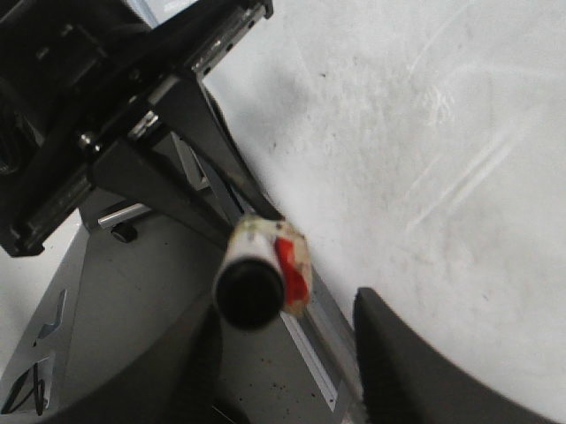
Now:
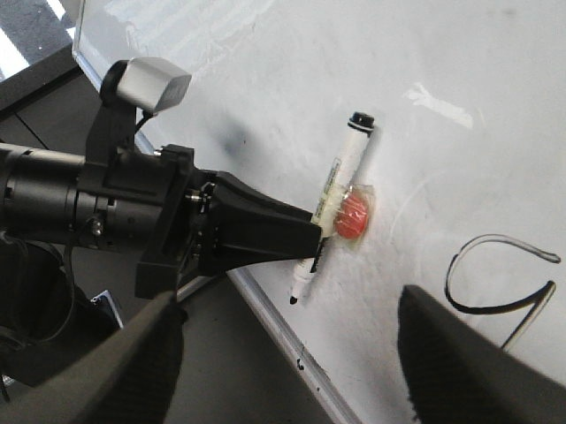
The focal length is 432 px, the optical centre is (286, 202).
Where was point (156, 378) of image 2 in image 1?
on the gripper
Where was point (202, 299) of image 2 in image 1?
[155, 220]
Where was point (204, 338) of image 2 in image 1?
[150, 259]
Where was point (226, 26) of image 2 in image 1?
out of view
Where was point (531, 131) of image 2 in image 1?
out of view
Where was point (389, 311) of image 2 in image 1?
[387, 160]
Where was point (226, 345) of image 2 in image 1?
[172, 270]
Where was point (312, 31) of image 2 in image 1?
out of view
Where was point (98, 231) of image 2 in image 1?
moved
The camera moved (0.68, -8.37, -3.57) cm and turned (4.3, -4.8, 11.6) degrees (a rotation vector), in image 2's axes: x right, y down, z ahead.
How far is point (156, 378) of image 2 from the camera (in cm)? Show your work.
Same point in image 1: it moves with the camera, so can't triangulate
Depth by eye ≈ 9.3 cm
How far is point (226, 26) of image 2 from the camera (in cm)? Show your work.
Same point in image 1: out of view, so can't triangulate
Depth by eye ≈ 38.9 cm
